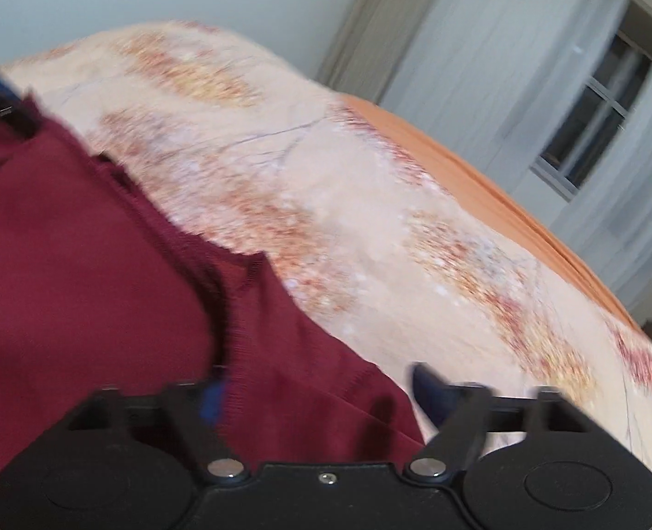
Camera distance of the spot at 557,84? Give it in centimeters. 160.6 cm.
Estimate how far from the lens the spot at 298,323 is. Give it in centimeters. 19.6 cm.
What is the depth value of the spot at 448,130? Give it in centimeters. 213.5 cm.
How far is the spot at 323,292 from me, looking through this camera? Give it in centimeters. 24.1 cm.
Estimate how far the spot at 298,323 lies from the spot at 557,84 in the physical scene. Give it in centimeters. 237.3 cm.
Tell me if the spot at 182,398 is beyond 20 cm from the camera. Nope.
